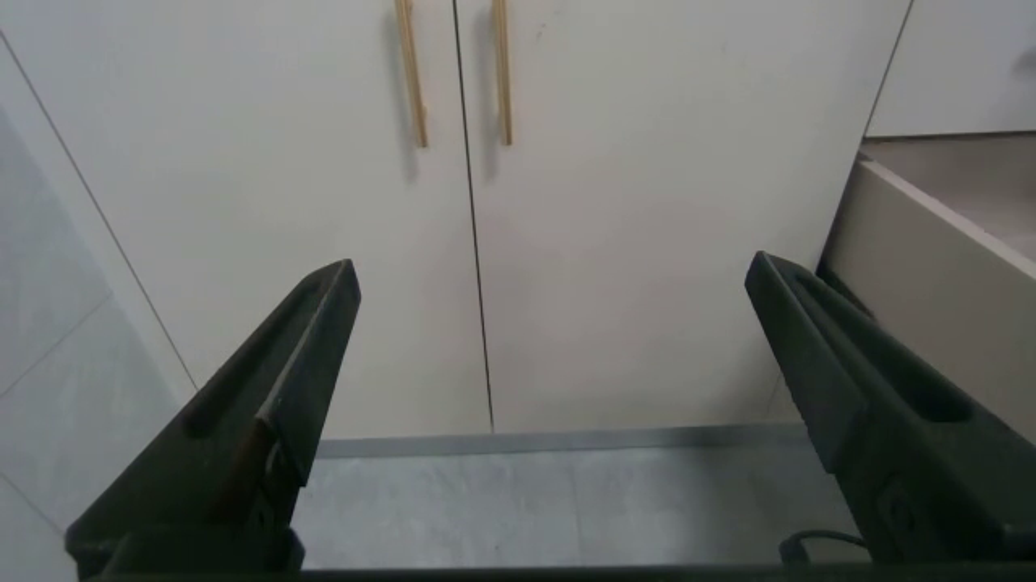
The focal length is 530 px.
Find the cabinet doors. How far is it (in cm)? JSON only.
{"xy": [649, 210], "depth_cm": 57.6}
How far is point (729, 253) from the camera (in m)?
0.609
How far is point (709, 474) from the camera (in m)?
0.838
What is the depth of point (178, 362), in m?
0.697
